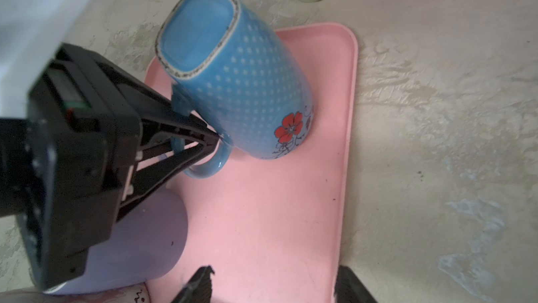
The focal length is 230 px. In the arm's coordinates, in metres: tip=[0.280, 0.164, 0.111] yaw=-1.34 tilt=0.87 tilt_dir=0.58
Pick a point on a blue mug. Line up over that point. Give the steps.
Blue mug: at (248, 89)
Spot straight below the gripper: (316, 261)
Offset right in the picture ~ -0.013 m
Offset up in the picture ~ 0.092 m
Picture right, in the arm's axes = (cos(yaw), sin(yaw)) = (cos(-1.34), sin(-1.34)) = (0.229, -0.973)
Picture up, in the arm's axes = (-sin(yaw), cos(yaw)) = (0.973, 0.229)
Move = offset right * picture right + offset up * picture up = -0.013 * (0.229, -0.973) + 0.092 * (0.973, 0.229) = (0.087, 0.034) m
New position = tip + move = (0.280, 0.164) + (0.087, 0.034) = (0.367, 0.198) m
Distance to move = sqrt(0.087**2 + 0.034**2) = 0.093 m
Lined up before moving (within 0.02 m)? 0.093 >= 0.02, so no
